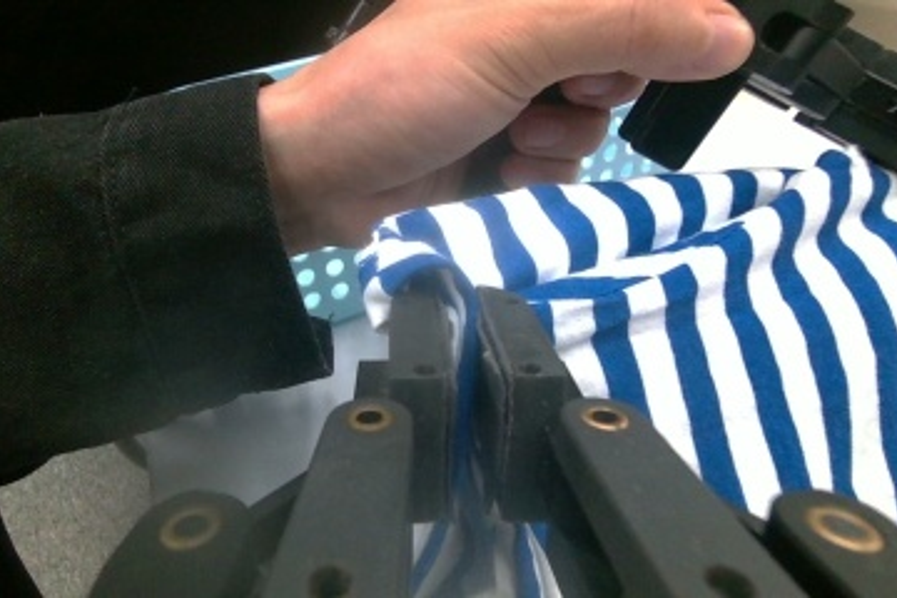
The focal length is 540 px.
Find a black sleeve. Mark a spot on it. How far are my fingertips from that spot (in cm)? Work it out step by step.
Where the fingertips would meet: at (448, 329), depth ≈ 11.2 cm
Black sleeve: at (88, 297), depth ≈ 15.4 cm
Forward = object depth − fingertip depth = 15.4 − 11.2 = 4.2 cm
Right of the fingertips ≈ -10.0 cm
Down from the fingertips ≈ -0.7 cm
Straight-line distance = √(forward² + right² + down²) = √(4.2² + (-10.0)² + (-0.7)²) = 10.9 cm
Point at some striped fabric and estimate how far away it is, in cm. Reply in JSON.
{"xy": [726, 290], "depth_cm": 16.9}
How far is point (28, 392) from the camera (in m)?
0.16
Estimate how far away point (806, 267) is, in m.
0.18
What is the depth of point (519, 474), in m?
0.08
